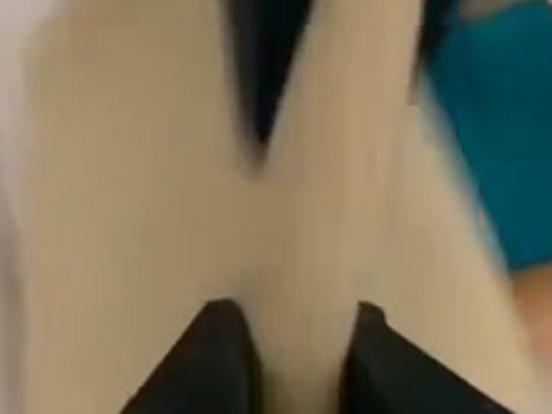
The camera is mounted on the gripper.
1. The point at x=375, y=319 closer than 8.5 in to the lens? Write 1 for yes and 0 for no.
1
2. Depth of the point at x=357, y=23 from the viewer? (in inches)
3.9 in.
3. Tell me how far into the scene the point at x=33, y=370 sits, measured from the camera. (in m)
0.273 m.
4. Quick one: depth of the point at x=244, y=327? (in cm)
9.7 cm.
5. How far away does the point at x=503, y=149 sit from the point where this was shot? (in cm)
34.7 cm.
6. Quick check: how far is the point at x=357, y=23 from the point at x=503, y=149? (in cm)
26.2 cm.
